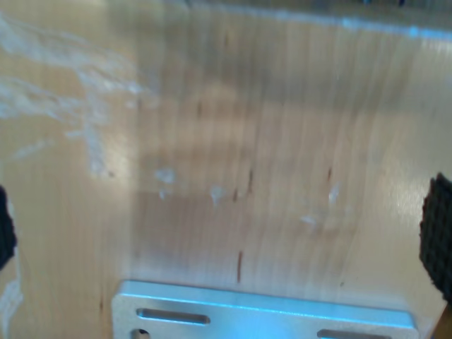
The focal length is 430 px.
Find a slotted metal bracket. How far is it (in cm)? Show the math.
Position in the image: (261, 311)
Edge pixels: (112, 309), (395, 309)
Span in pixels = 395 − 112 = 283 px
Real span ≈ 12.4 cm
Distance = focal length × real span ÷ span in pixels = 430 × 12.4 ÷ 283 = 18.8 cm
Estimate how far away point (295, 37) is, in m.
0.137
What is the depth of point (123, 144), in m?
0.159
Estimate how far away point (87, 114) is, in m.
0.154
